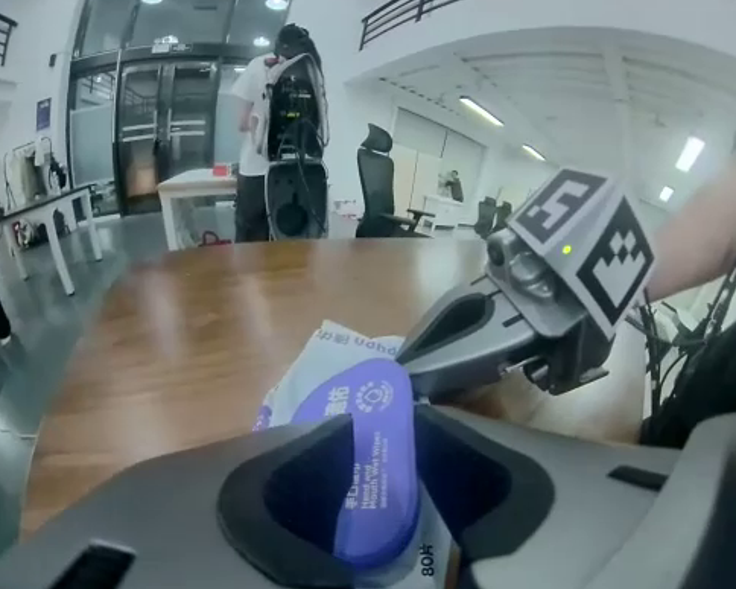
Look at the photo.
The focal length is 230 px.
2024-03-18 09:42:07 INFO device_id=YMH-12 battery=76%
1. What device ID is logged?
The logged device ID is YMH-12.
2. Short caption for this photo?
Grippers handling a pack of wet wipes
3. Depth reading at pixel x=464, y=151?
~4755 millimetres.
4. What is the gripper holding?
A wet wipes pack with a purple lid
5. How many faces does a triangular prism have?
A triangular prism has five faces.
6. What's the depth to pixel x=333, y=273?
~370 millimetres.
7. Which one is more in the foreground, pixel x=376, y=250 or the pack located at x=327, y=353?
The pack located at x=327, y=353.
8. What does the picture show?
Two grippers hold a pack of wet wipes with a purple lid over a wooden table, while a person stands with their back turned in a bright office space.
